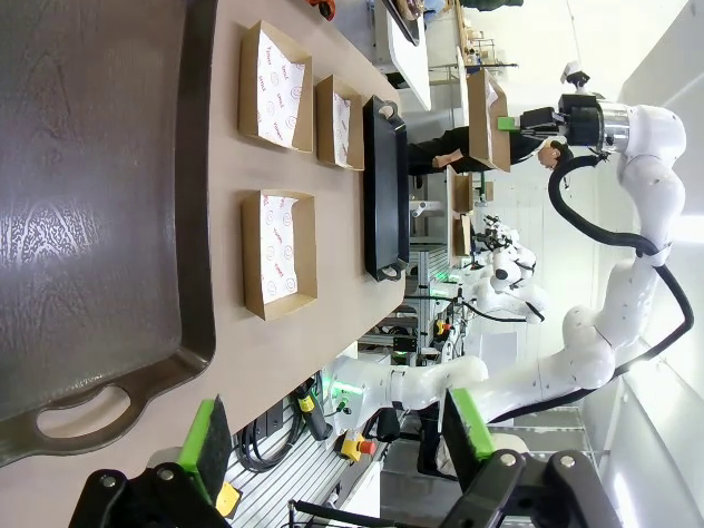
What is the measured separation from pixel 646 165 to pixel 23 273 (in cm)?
76.0

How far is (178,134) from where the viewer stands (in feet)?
1.076

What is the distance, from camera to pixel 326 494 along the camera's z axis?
0.978 meters

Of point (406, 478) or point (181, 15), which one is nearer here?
point (181, 15)

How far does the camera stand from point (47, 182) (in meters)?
0.212

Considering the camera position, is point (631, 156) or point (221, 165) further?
point (631, 156)

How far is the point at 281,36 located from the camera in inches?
17.44

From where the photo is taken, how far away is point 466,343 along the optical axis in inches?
106.27

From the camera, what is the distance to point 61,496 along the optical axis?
0.205 m

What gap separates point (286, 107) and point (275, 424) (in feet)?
1.930

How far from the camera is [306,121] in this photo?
531 mm

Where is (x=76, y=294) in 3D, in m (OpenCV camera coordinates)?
(-0.196, 0.021, 0.239)

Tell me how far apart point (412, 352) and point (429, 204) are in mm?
925

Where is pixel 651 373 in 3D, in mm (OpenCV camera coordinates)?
(2467, 897, 2589)

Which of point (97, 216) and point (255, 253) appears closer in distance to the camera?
point (97, 216)

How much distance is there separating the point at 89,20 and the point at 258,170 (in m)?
0.268

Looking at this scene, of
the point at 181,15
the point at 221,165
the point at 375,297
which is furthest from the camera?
the point at 375,297

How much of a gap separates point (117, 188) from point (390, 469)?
3.908 metres

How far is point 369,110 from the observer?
763 mm

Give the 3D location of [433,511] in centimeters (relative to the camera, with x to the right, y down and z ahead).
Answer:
(76.5, 231.0, 321.9)

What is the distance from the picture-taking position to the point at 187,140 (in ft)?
1.081

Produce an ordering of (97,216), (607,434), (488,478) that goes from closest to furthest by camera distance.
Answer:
1. (488,478)
2. (97,216)
3. (607,434)

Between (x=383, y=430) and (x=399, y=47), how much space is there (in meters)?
2.136
